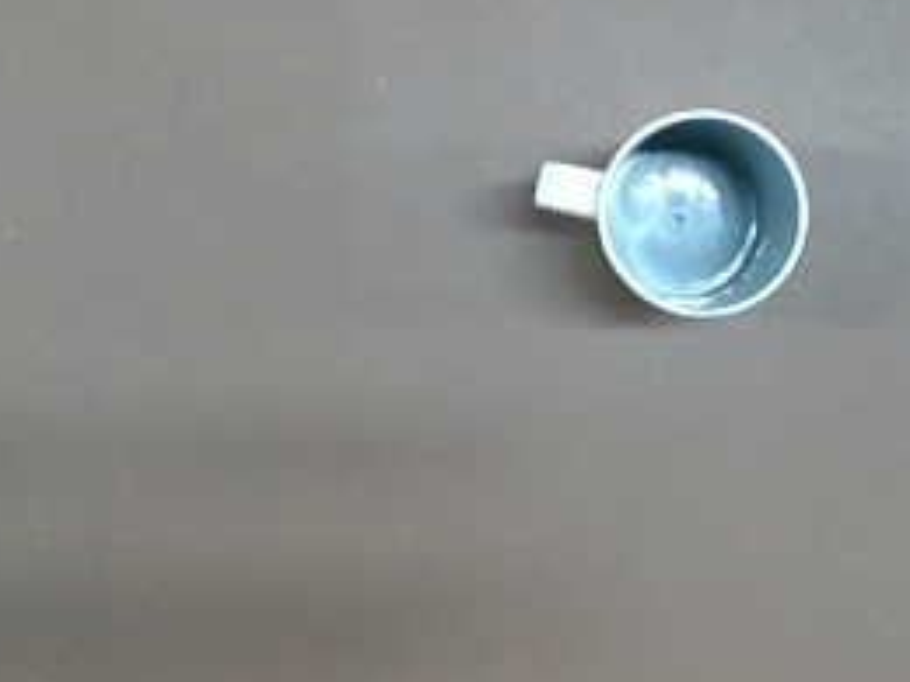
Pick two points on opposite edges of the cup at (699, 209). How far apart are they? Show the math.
Actual size ≈ 9.0 cm
Opposite edges: (625, 143), (781, 283)
Size in the image = √((781 - 625)² + (283 - 143)²) = 210 px
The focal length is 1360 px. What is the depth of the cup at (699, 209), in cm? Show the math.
Depth = focal length × actual size / size in the image = 1360 × 9.0 / 210 = 58.3 cm
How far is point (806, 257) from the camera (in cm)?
62.9
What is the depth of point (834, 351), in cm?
63.3
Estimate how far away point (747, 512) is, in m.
0.639
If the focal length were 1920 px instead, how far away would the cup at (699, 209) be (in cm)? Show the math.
Depth = focal length × actual size / size in the image = 1920 × 9.0 / 210 = 82.3 cm
